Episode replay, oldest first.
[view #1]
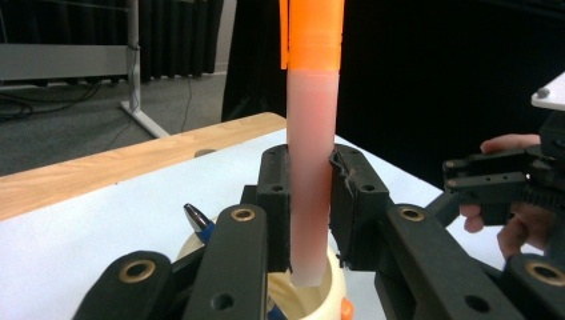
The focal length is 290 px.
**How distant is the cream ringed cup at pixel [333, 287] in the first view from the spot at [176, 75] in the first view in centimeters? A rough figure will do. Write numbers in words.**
two hundred fifty-three centimetres

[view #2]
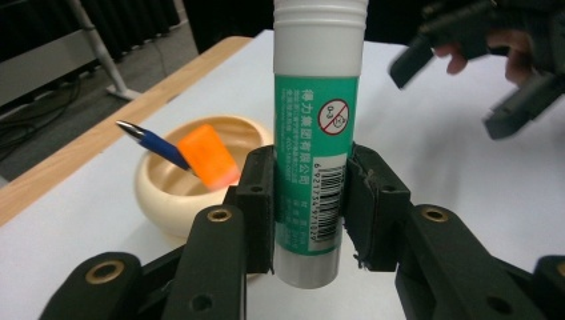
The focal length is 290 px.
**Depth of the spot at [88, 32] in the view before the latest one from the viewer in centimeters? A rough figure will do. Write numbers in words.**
one hundred fifty-nine centimetres

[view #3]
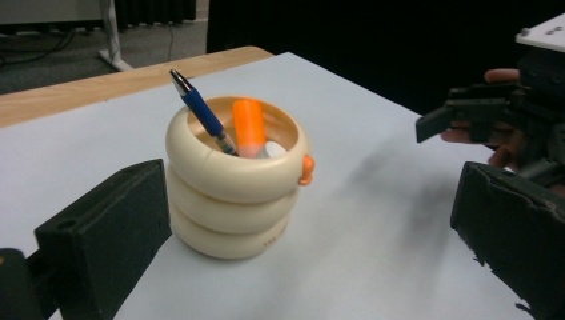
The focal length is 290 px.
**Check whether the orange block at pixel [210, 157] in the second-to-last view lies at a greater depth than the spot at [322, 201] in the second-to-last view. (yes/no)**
yes

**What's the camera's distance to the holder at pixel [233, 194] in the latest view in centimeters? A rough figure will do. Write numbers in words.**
seventeen centimetres

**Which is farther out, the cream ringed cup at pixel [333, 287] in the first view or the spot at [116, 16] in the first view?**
the spot at [116, 16] in the first view

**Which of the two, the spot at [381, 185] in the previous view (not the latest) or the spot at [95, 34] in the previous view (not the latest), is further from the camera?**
the spot at [95, 34] in the previous view (not the latest)

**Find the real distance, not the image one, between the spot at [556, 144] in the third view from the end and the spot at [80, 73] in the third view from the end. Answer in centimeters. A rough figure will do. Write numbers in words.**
one hundred eighty-three centimetres

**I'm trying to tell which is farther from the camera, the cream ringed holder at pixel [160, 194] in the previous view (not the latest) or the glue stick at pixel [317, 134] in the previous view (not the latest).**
the cream ringed holder

